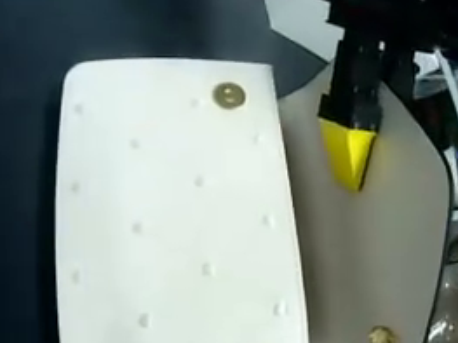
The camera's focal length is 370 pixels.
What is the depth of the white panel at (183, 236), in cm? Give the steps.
Physical size: about 13.1 cm
Opposite edges: (55, 248), (295, 227)
Size in pixels = sqrt((295 - 55)^2 + (248 - 227)^2) = 241 px
Depth = focal length * physical size / size in pixels = 370 * 13.1 / 241 = 20.1 cm
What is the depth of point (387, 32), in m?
0.157
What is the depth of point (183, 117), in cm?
20.8
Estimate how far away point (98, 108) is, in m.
0.198
